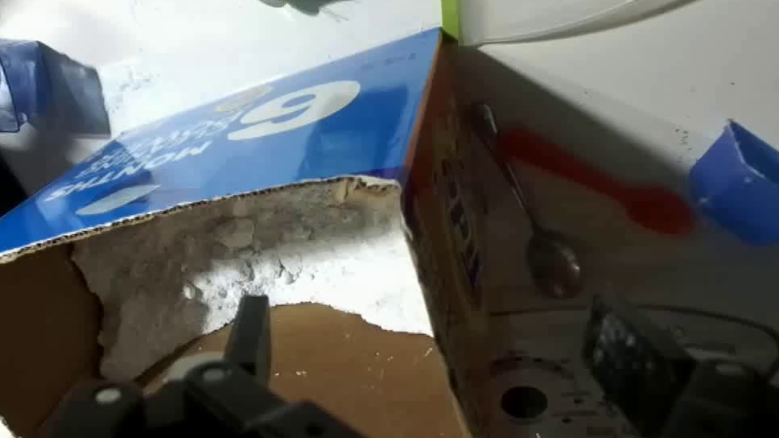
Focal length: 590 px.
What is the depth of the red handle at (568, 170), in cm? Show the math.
Real size ≈ 16.1 cm
Edges: (497, 139), (691, 224)
Apparent size = √((691 − 497)² + (224 − 139)²) = 212 px
Distance = focal length × real size / apparent size = 590 × 16.1 / 212 = 44.8 cm
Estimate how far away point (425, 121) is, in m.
0.265
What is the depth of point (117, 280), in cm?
45.0
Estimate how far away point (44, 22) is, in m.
0.483
